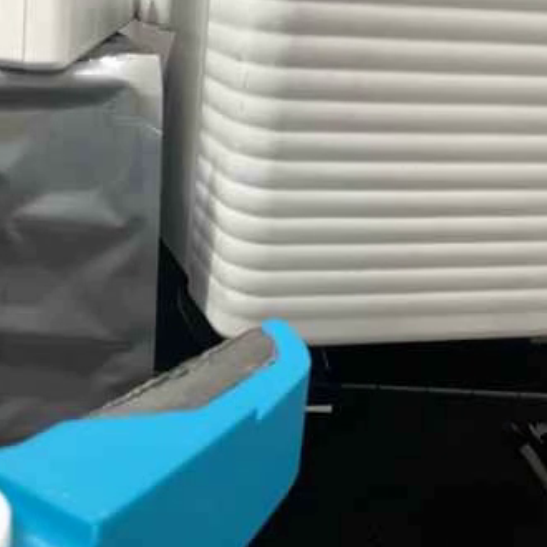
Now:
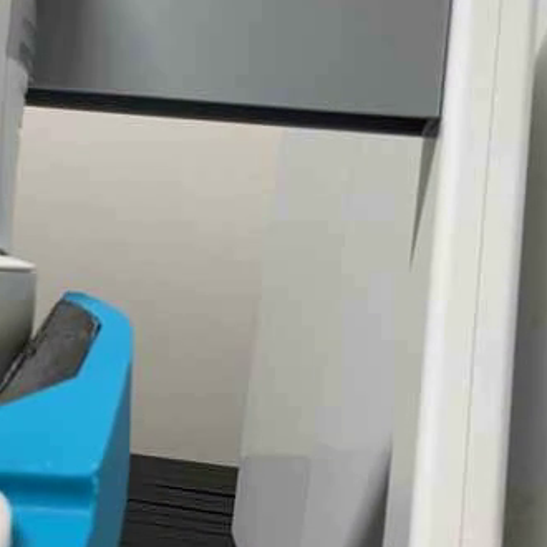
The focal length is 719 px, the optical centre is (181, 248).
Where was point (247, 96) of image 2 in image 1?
out of view
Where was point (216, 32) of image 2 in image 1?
out of view
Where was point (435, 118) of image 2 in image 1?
out of view
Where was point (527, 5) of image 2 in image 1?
out of view
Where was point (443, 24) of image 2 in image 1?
out of view
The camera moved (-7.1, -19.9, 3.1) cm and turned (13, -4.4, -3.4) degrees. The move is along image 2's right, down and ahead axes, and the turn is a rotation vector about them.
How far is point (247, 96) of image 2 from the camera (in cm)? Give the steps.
Same point in image 1: out of view, so can't triangulate
Depth ≈ 19.2 cm
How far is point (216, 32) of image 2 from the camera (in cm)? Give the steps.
Same point in image 1: out of view, so can't triangulate
Depth ≈ 19.4 cm
